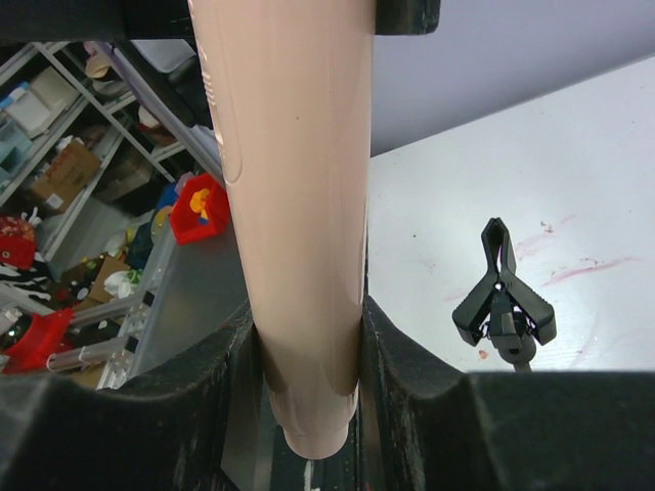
> Which has the larger depth value, the point at (x=17, y=315) or the point at (x=308, y=112)?
The point at (x=17, y=315).
> Quick check: how far is the point at (x=157, y=341) from the point at (x=17, y=289)? Round it.
134 centimetres.
> Identify whichever of the point at (x=213, y=237) and the point at (x=17, y=289) lies farther from the camera.
The point at (x=17, y=289).
> Camera distance of the point at (x=444, y=281)? Round it.
61 centimetres.
> Please report the distance between the lens and the point at (x=157, y=341). Round it.
84 centimetres.
